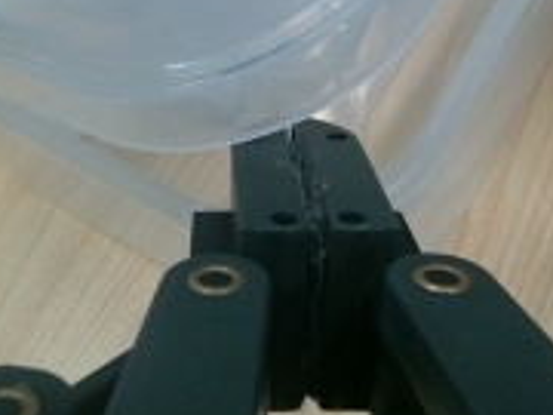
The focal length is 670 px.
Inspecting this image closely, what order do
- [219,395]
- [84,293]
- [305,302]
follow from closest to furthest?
[219,395] < [305,302] < [84,293]

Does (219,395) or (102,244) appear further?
(102,244)

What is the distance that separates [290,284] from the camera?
0.088 meters

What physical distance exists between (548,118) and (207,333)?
193mm

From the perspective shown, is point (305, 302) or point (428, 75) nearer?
point (305, 302)

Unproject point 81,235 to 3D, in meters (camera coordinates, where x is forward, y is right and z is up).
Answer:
(0.243, -0.072, -0.010)

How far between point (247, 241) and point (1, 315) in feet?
0.585

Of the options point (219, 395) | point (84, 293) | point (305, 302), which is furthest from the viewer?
point (84, 293)

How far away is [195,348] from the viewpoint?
66 mm

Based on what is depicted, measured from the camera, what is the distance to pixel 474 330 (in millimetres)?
69

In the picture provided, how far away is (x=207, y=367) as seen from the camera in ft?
0.209

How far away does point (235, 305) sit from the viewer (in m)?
0.073

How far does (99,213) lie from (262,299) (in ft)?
0.593

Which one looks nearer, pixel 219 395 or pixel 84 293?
pixel 219 395

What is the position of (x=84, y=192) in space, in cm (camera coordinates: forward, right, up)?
(24.8, -7.3, 0.6)

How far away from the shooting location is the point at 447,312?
7.2cm

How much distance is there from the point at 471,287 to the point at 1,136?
239mm

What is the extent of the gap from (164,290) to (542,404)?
40 mm

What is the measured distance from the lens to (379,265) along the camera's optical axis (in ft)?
0.288

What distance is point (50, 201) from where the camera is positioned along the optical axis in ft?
0.827

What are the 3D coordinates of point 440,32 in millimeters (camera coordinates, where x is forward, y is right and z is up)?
(253, 62, 66)

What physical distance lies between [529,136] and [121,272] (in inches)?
5.77

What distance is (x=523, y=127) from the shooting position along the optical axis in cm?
22.9
